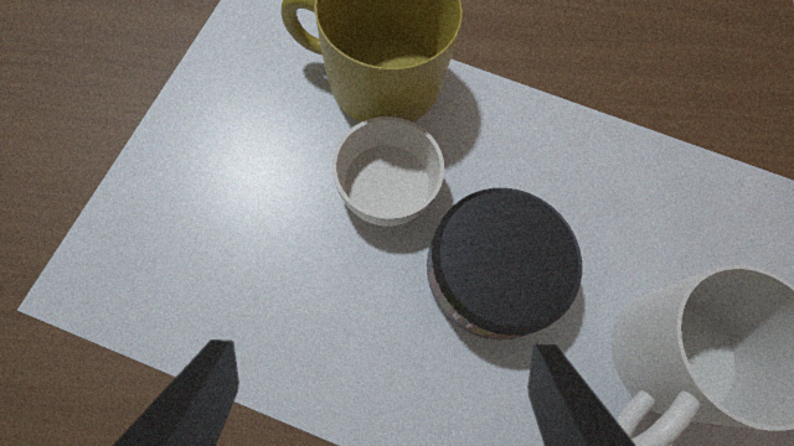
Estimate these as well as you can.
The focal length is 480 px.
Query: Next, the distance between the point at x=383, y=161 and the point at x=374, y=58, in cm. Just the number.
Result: 8
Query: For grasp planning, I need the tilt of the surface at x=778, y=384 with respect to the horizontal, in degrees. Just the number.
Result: 89
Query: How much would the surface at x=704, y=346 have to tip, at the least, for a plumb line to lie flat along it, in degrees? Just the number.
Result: 90
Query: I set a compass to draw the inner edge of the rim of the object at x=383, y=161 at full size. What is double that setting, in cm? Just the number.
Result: 6
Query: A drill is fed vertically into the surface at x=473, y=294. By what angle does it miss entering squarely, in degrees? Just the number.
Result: 0
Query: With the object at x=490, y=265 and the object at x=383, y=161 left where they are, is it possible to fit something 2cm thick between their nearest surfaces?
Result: No.
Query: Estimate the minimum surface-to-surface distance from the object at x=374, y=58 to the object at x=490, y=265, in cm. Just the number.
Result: 7
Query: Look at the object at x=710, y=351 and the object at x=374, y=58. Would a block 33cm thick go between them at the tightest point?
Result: No.
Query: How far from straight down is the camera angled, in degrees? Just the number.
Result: 19
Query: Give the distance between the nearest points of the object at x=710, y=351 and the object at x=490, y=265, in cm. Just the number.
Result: 3
